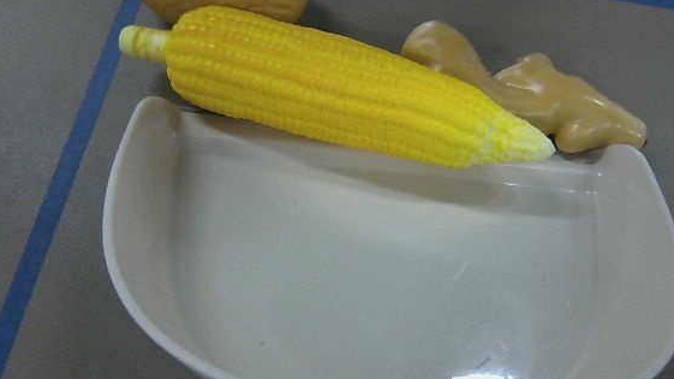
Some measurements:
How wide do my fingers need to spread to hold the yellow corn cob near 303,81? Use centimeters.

around 4.7 cm

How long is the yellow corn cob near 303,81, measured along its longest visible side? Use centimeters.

around 20.1 cm

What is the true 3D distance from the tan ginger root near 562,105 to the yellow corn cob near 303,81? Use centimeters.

around 12.9 cm

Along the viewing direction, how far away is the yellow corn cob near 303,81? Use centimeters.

around 24.1 cm

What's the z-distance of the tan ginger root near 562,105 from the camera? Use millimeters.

around 277 mm

